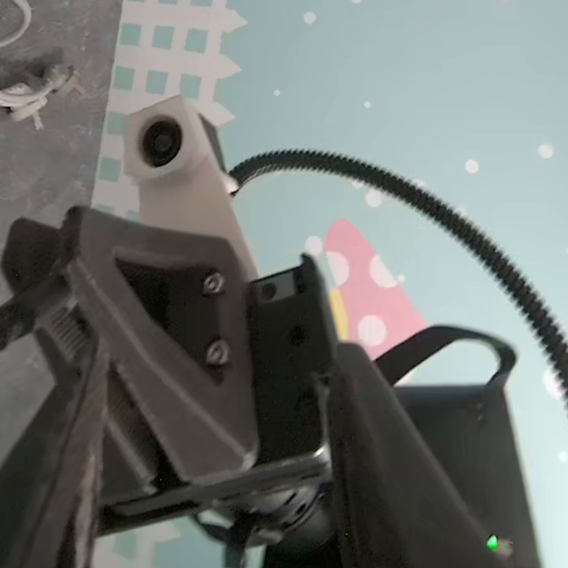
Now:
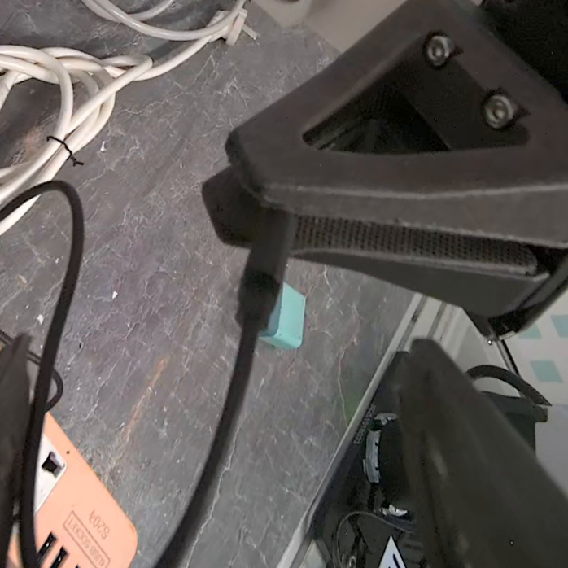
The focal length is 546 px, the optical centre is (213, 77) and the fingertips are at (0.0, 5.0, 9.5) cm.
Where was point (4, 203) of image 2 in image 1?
out of view
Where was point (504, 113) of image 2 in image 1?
[219, 357]
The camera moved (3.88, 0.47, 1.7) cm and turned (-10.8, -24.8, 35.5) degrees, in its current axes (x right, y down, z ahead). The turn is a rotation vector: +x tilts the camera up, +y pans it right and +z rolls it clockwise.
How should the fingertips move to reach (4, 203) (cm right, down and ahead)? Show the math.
In image 1: out of view, so can't triangulate
Depth by eye ≈ 31.6 cm
Right of the camera ≈ -12.1 cm
Down from the camera ≈ 6.8 cm
From the fingertips = (right, down, depth) - fingertips = (-12.1, 6.8, 31.6) - (0.0, 5.0, 9.5) = (-12.1, 1.8, 22.1) cm
Is that point where the fingertips would close? no
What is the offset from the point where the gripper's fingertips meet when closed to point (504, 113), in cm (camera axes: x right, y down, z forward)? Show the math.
In image 1: (219, 357)
Lens distortion: small, but non-square pixels can throw off triangulation
Depth by eye ≈ 12.4 cm
Right of the camera = (x - centre x) · depth / focal length = (504 - 213) · 12.4 / 546 = 6.6 cm
Down from the camera = (y - centre y) · depth / focal length = (113 - 77) · 12.4 / 546 = 0.8 cm
From the fingertips = (right, down, depth) - fingertips = (6.6, 0.8, 12.4) - (0.0, 5.0, 9.5) = (6.6, -4.2, 2.9) cm
Is that point where the fingertips would close? no
